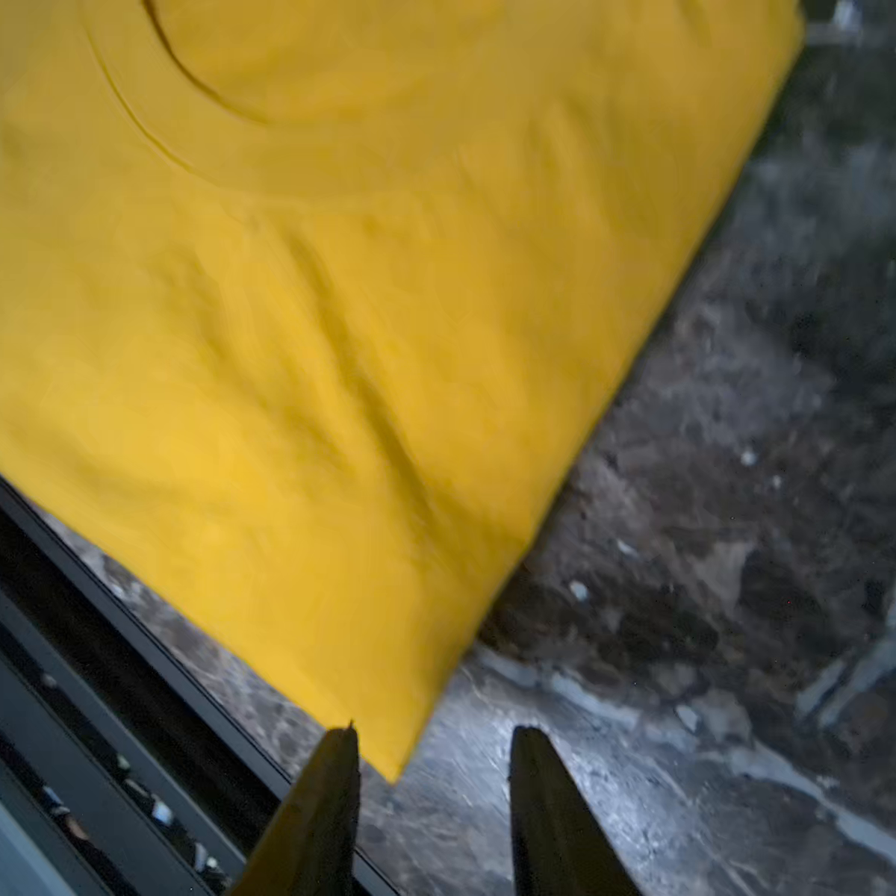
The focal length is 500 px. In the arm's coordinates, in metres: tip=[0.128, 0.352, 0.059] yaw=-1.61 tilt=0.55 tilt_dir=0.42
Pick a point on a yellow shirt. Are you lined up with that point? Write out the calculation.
Yellow shirt: pixel (266, 266)
Where the gripper would land: (468, 666)
Offset right in the picture ~ -0.054 m
Offset up in the picture ~ 0.100 m
Picture right, in the arm's axes = (cos(yaw), sin(yaw)) = (cos(-1.61), sin(-1.61)) = (-0.039, -0.999)
Picture up, in the arm's axes = (-sin(yaw), cos(yaw)) = (0.999, -0.039)
Move = offset right * picture right + offset up * picture up = -0.054 * (-0.039, -0.999) + 0.100 * (0.999, -0.039) = (0.102, 0.050) m
Target = tip + move = (0.128, 0.352) + (0.102, 0.050) = (0.230, 0.402) m
Length of the move = sqrt(0.102**2 + 0.050**2) = 0.114 m
Lined up (within 0.02 m)? 0.114 >= 0.02, so no
